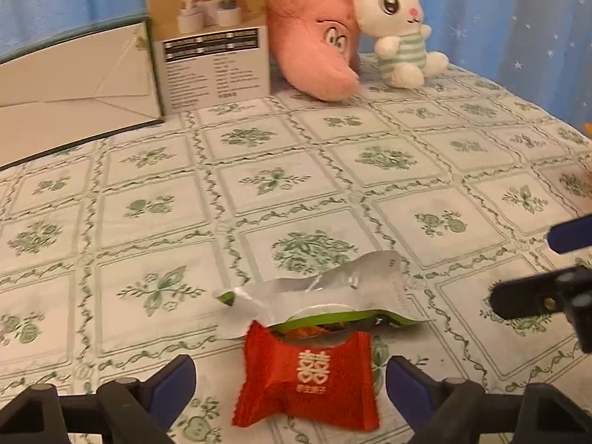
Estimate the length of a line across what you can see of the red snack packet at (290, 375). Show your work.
True size ≈ 5.5 cm
Endpoints: (246, 374), (371, 378)
Apparent size = √((371 - 246)² + (378 - 374)²) = 125 px
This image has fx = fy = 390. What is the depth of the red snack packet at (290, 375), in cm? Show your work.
Distance from the camera = focal length × true size / apparent size = 390 × 5.5 / 125 = 17.2 cm
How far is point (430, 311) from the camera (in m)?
0.21
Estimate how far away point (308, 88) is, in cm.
41.3
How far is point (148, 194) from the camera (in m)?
0.29
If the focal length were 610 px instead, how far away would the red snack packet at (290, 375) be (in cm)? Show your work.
Distance from the camera = focal length × true size / apparent size = 610 × 5.5 / 125 = 26.8 cm
